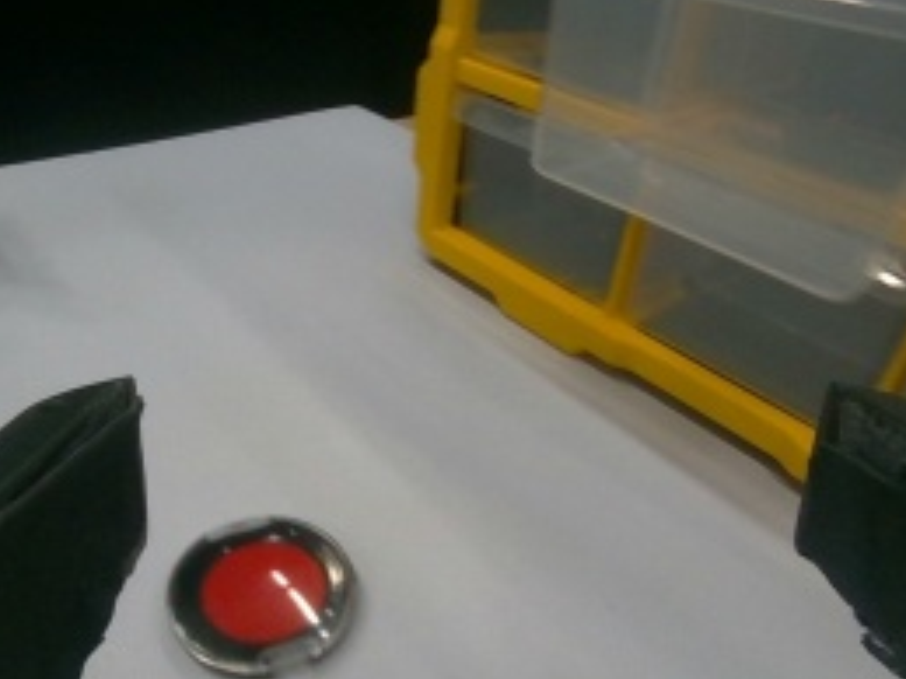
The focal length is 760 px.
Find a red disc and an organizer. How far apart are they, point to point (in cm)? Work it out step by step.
Red disc: pixel (264, 593), depth ≈ 25.0 cm
Organizer: pixel (788, 113), depth ≈ 20.1 cm
Difference across the image ≈ 20.4 cm
Depth difference = 25.0 - 20.1 = 4.9 cm
Distance = sqrt(difference across the image^2 + depth difference^2) = sqrt(20.4^2 + 4.9^2) = 21.0 cm
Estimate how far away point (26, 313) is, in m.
0.392
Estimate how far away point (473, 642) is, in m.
0.247
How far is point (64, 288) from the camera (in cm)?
41.4
